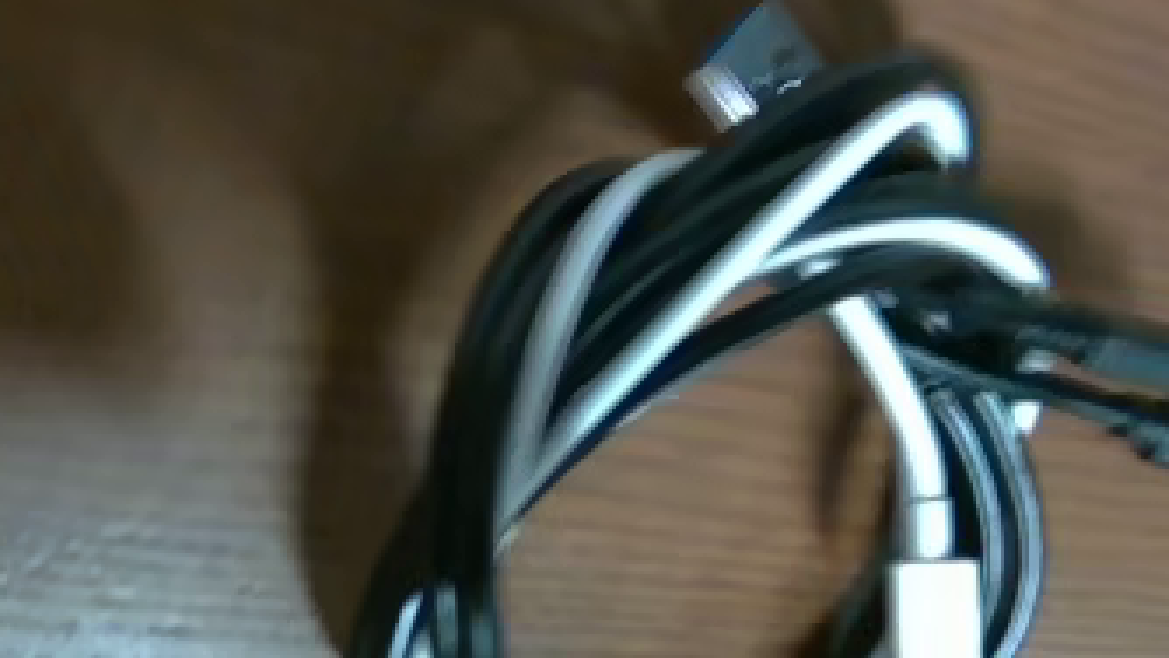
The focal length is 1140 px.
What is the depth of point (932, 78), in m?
0.12
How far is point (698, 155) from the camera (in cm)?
11.2
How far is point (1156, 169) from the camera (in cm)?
18.4
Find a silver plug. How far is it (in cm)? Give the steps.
Location: (757, 61)
Endpoints: (696, 102), (800, 30)
Span in pixels = √((800 - 696)² + (102 - 30)²) = 126 px
Real span ≈ 1.4 cm
Depth = focal length × real span / span in pixels = 1140 × 1.4 / 126 = 12.7 cm
